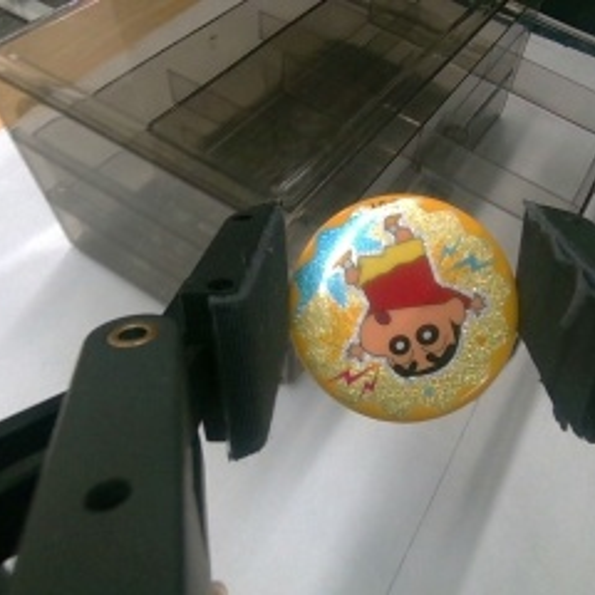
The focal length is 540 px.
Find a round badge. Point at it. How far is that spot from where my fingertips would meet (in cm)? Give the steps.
Where the fingertips would meet: pixel (390, 274), depth ≈ 10.8 cm
Round badge: pixel (400, 283), depth ≈ 9.3 cm
Ahead = object depth - fingertip depth = 9.3 - 10.8 = -1.5 cm
Right of the fingertips ≈ 0.1 cm
Down from the fingertips ≈ 0.2 cm
Distance = √(ahead² + right² + down²) = √((-1.5)² + 0.1² + 0.2²) = 1.5 cm
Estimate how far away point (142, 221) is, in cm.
20.3
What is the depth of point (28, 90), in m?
0.18
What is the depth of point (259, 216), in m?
0.10
